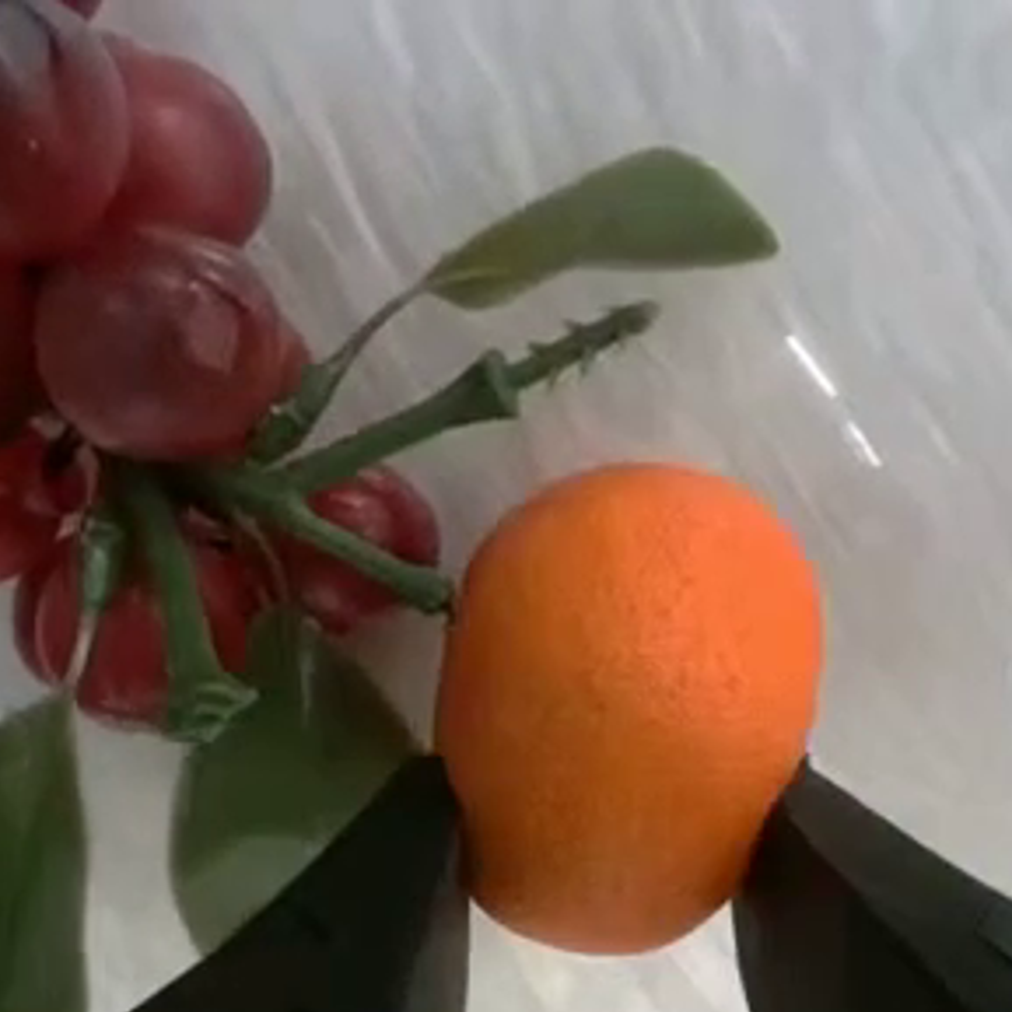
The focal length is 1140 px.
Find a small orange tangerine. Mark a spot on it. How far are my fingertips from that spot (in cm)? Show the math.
Where the fingertips would meet: pixel (628, 821), depth ≈ 10.9 cm
Small orange tangerine: pixel (628, 684), depth ≈ 8.9 cm
Ahead = object depth - fingertip depth = 8.9 - 10.9 = -2.0 cm
Right of the fingertips ≈ -0.2 cm
Down from the fingertips ≈ -1.4 cm
Distance = sqrt(ahead^2 + right^2 + down^2) = sqrt((-2.0)^2 + (-0.2)^2 + (-1.4)^2) = 2.4 cm
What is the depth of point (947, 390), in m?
0.12
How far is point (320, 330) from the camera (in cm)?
12.4
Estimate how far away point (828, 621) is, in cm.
13.0
